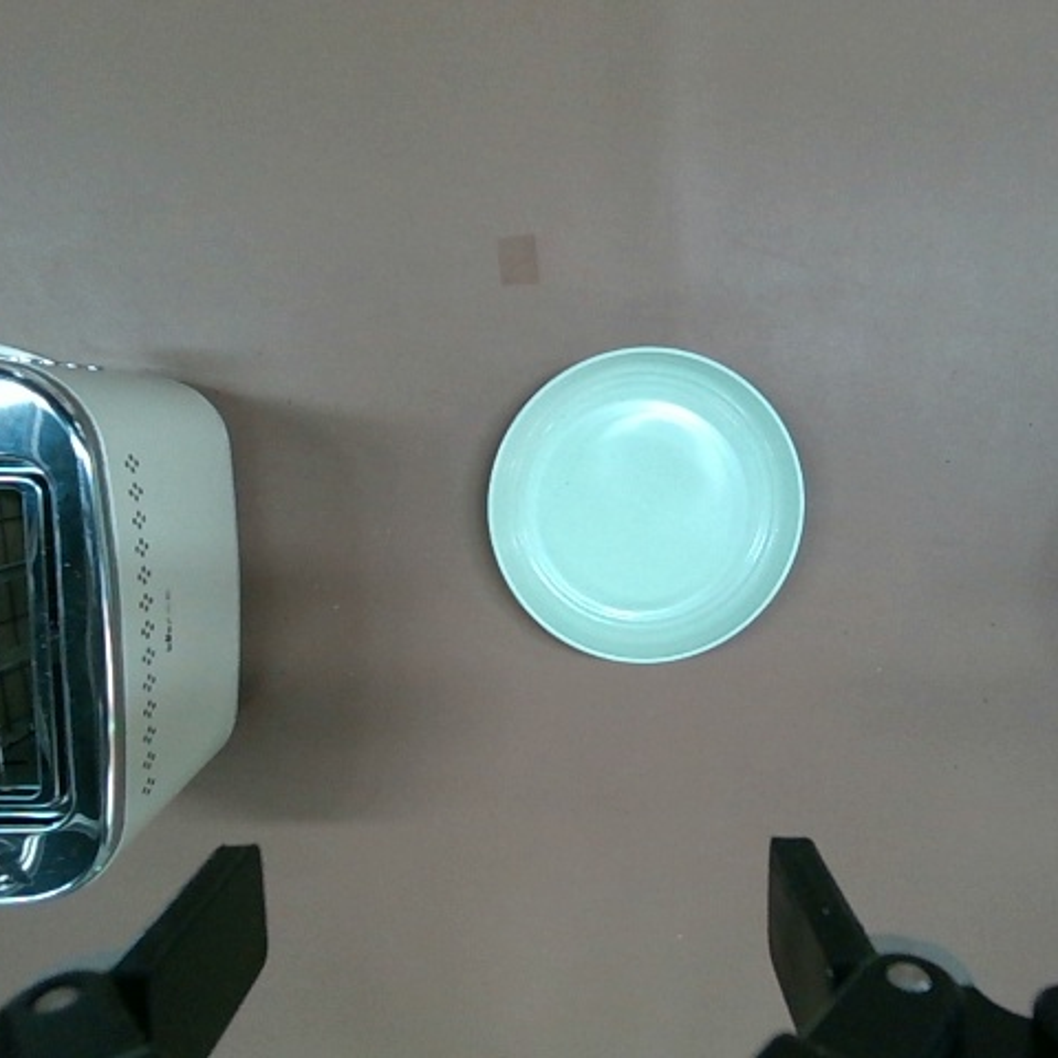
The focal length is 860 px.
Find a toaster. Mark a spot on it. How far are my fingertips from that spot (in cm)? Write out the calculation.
Where the fingertips would meet: pixel (522, 861), depth ≈ 16.4 cm
Toaster: pixel (153, 598), depth ≈ 41.2 cm
Ahead = object depth - fingertip depth = 41.2 - 16.4 = 24.8 cm
Right of the fingertips ≈ -19.4 cm
Down from the fingertips ≈ -3.3 cm
Straight-line distance = sqrt(ahead^2 + right^2 + down^2) = sqrt(24.8^2 + (-19.4)^2 + (-3.3)^2) = 31.7 cm
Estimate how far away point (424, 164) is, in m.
0.523
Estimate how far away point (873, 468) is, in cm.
56.3
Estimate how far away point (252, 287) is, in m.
0.527
